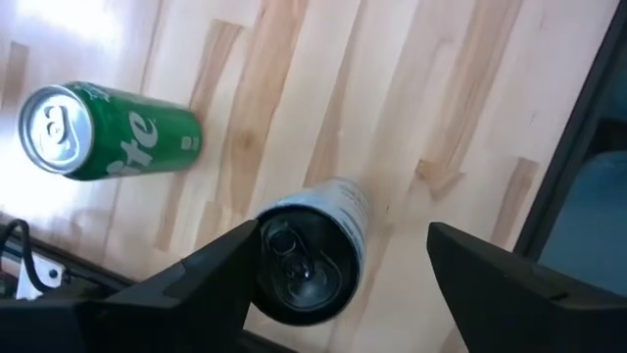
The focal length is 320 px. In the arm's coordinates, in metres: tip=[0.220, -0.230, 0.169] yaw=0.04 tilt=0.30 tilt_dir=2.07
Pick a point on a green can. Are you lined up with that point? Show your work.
Green can: pixel (101, 132)
Spot straight below the gripper: (348, 220)
Error right in the picture ≈ -0.153 m
Error up in the picture ≈ 0.042 m
Picture right, in the arm's axes = (cos(yaw), sin(yaw)) = (cos(0.04), sin(0.04)) = (0.999, 0.040)
Picture up, in the arm's axes = (-sin(yaw), cos(yaw)) = (-0.040, 0.999)
Move = error right × picture right + error up × picture up = -0.153 × (0.999, 0.040) + 0.042 × (-0.040, 0.999) = (-0.155, 0.036) m
Goal = tip + move = (0.220, -0.230) + (-0.155, 0.036) = (0.065, -0.194) m
Distance to move = √((-0.155)² + 0.036²) = 0.159 m
Lined up (within 0.02 m)? 0.159 ≥ 0.02, so no
